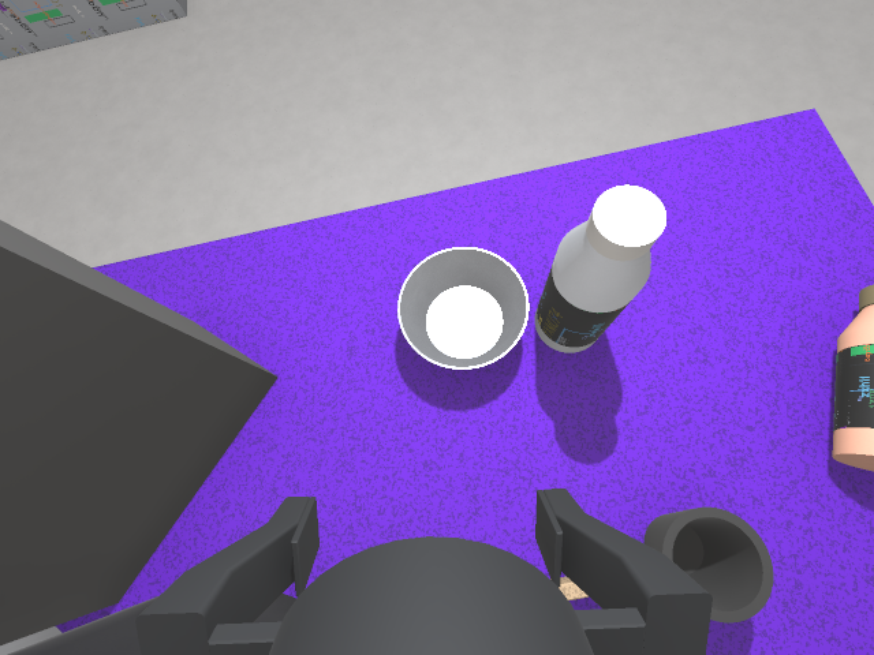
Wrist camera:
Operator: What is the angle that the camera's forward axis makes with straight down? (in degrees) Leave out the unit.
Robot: 19
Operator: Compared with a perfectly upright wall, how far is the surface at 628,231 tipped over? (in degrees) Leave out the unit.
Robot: 90
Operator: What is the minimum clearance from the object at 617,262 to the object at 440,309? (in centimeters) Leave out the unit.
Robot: 0.8
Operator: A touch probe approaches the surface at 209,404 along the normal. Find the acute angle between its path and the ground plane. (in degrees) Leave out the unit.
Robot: 0
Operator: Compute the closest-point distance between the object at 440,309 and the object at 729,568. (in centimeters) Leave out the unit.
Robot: 12.5
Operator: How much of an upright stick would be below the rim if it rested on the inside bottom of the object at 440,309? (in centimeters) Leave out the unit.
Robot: 3.2
